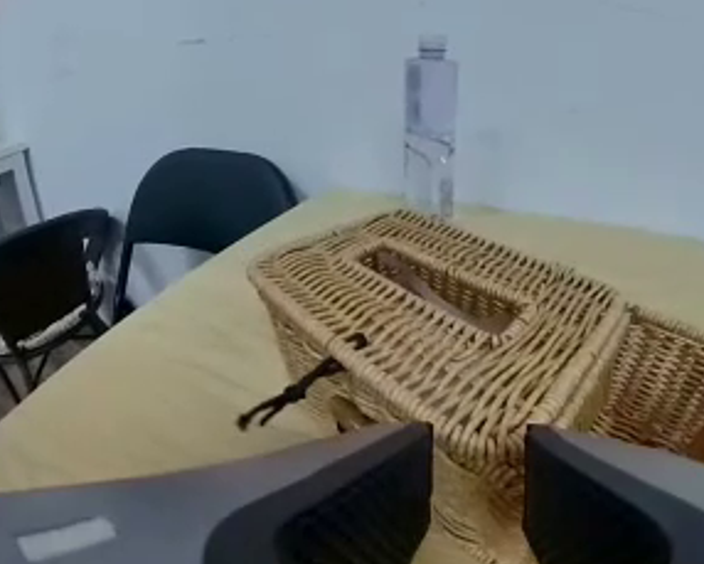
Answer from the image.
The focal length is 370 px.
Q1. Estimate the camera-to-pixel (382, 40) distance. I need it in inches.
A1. Estimated at 18.6 in.

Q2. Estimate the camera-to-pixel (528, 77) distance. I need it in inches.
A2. Estimated at 15.7 in.

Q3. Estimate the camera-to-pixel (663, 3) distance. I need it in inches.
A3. Estimated at 10.6 in.

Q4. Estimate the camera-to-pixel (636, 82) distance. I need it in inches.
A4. Estimated at 13.0 in.

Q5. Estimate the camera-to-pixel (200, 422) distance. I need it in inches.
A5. Estimated at 10.5 in.

